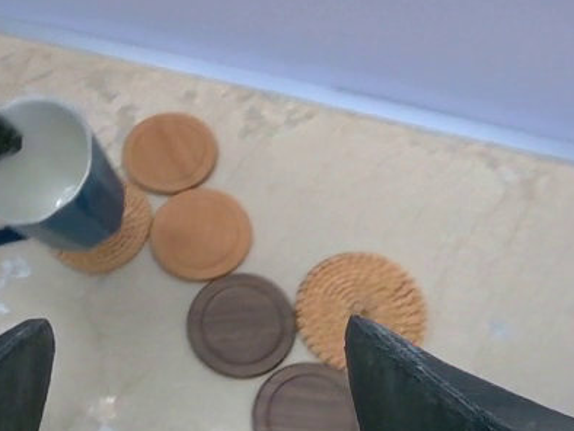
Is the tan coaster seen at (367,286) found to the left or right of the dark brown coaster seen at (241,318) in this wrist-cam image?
Right
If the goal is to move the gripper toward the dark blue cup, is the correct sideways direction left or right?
Left
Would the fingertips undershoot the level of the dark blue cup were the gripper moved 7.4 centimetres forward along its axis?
Yes
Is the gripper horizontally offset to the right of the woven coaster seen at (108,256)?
Yes
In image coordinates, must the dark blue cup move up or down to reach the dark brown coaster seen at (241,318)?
Down
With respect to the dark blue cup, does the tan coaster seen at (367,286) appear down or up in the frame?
Down
